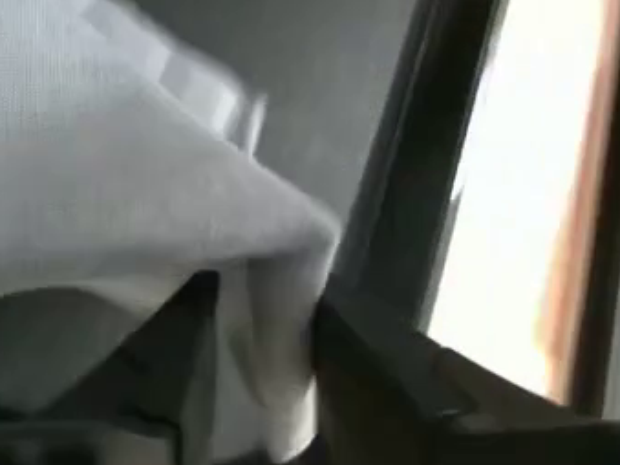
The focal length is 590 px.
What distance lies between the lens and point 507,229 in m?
0.298

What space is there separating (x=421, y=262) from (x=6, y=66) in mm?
153

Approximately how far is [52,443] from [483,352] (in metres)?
0.272

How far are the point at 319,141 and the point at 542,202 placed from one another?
157 mm

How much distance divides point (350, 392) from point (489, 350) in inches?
8.61

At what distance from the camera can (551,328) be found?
12.90 inches

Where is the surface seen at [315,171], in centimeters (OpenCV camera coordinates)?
(0.1, -2.2, 21.0)

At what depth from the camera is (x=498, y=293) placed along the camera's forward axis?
11.52 inches

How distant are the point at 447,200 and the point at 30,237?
0.506 ft

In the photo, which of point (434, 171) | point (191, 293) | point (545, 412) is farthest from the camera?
point (434, 171)

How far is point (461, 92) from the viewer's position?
0.787ft

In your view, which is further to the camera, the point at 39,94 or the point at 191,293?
the point at 39,94

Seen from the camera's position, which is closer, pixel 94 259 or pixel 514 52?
pixel 94 259

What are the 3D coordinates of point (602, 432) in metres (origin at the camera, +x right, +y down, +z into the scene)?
(0.018, 0.012, 0.041)

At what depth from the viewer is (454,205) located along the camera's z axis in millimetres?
226

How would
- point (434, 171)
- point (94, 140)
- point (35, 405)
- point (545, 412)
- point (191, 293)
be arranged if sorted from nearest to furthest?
point (545, 412) → point (191, 293) → point (94, 140) → point (35, 405) → point (434, 171)

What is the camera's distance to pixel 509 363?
301 millimetres

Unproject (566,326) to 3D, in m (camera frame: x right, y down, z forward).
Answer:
(0.132, 0.049, 0.335)

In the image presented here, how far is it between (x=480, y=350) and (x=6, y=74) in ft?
0.766

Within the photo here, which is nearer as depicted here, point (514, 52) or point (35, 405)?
point (35, 405)

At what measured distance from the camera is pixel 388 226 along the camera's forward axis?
0.227m

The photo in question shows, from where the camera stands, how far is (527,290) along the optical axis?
31.2 centimetres

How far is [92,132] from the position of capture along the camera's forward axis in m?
0.118
